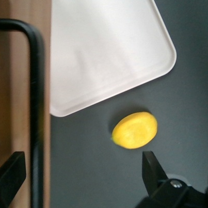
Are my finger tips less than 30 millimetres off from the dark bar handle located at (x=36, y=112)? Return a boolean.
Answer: False
